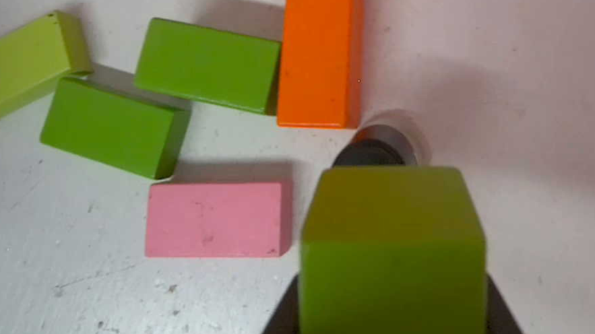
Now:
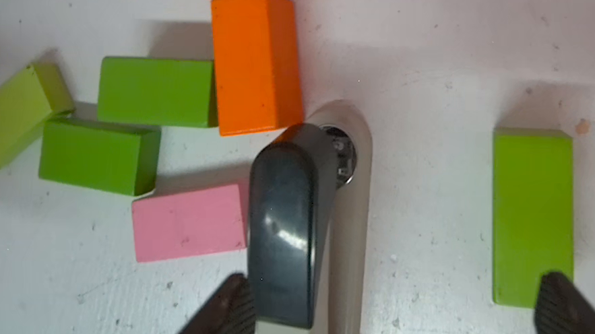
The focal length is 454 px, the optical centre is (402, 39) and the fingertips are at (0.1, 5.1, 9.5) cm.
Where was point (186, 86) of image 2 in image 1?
[246, 65]
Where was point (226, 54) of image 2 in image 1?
[297, 38]
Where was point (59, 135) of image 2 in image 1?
[75, 96]
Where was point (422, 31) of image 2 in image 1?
[499, 52]
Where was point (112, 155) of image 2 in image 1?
[135, 128]
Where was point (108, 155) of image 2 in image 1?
[130, 128]
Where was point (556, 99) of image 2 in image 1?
out of view
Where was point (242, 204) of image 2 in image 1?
[283, 207]
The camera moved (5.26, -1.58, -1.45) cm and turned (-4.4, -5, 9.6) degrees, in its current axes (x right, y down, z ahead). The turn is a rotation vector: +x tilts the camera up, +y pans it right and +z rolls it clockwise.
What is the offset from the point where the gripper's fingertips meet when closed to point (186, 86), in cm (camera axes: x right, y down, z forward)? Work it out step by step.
Same point in image 1: (246, 65)
Lens distortion: small
Without the rotation = (246, 65) rotated by (4.4, 5, -9.6) degrees = (293, 52)
Parallax in x = 293 - 186 = 107 px
Pixels from centre = 293 - 402 = -109 px
Depth = (focal length * move right - pixels from centre * move ahead) / parallax = (454 * 5.26 - (-109) * (-1.45)) / 107 = (2388.04 - 158.05) / 107 = 2229.99 / 107 = 20.8 cm
Right of the camera ≈ -9.9 cm
Down from the camera ≈ 2.0 cm
Offset = (right, down, depth) - fingertips = (-9.9, 2.0, 20.8) - (0.1, 5.1, 9.5) = (-10.0, -3.1, 11.3) cm
Would the fingertips close on that exact spot? no
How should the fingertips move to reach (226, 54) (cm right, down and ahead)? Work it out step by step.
Same point in image 1: (297, 38)
Lens distortion: small
Without the rotation = (297, 38) rotated by (4.4, 5, -9.6) degrees = (336, 18)
Parallax in x = 336 - 226 = 110 px
Pixels from centre = 336 - 402 = -66 px
Depth = (focal length * move right - pixels from centre * move ahead) / parallax = (454 * 5.26 - (-66) * (-1.45)) / 110 = (2388.04 - 95.7) / 110 = 2292.34 / 110 = 20.8 cm
Right of the camera = (x - centre x) * depth / focal length = (226 - 402) * 20.8 / 454 = -8.1 cm
Down from the camera = (y - centre y) * depth / focal length = (54 - 39) * 20.8 / 454 = 0.7 cm
Offset = (right, down, depth) - fingertips = (-8.1, 0.7, 20.8) - (0.1, 5.1, 9.5) = (-8.2, -4.4, 11.3) cm
Would the fingertips close on that exact spot? no
